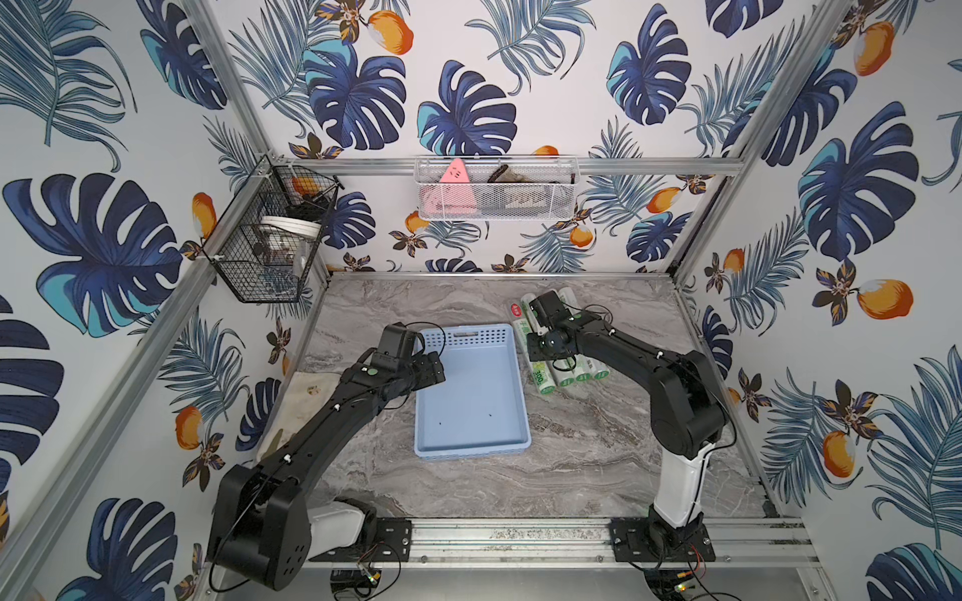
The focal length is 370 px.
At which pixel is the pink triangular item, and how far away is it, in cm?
(458, 197), 88.8 cm
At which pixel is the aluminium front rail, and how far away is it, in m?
(439, 541), 0.771 m
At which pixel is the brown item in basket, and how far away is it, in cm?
(503, 175), 92.2 cm
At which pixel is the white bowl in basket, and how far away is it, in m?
(308, 229), 0.826 m
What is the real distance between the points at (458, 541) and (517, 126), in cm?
95.0
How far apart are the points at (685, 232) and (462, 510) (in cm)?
103.1
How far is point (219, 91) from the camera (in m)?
0.79
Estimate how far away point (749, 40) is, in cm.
76.1
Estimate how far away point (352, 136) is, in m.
0.92
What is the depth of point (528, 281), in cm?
123.1
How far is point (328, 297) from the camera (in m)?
1.18
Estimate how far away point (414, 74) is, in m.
0.81
